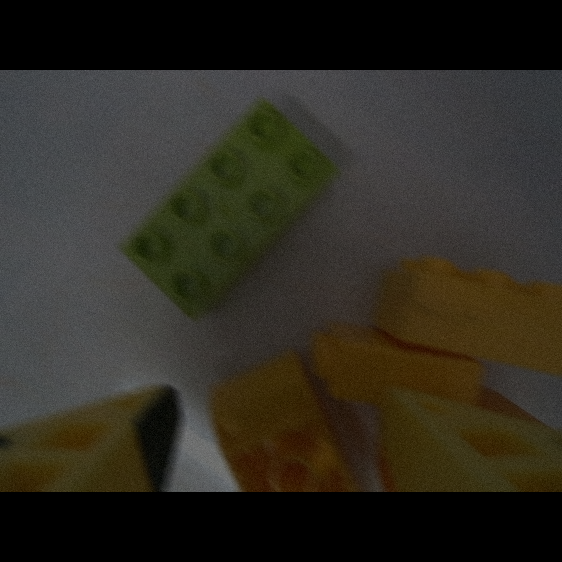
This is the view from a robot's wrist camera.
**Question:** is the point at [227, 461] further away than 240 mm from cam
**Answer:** no

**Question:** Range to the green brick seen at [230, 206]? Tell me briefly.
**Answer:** 102 mm.

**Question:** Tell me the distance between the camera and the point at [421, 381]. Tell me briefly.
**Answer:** About 91 mm.

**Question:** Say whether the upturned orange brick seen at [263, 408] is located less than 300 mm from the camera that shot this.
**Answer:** yes

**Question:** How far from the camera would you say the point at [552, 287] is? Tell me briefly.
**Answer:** Estimated at 94 mm.

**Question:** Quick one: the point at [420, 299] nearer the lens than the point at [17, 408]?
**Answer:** yes

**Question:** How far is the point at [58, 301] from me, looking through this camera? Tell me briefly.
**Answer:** Estimated at 124 mm.

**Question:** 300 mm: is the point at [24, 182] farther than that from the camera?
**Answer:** no

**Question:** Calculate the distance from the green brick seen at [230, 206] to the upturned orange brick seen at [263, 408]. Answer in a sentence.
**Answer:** They're about 61 mm apart.

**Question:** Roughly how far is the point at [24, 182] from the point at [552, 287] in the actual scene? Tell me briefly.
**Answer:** Estimated: 173 mm.

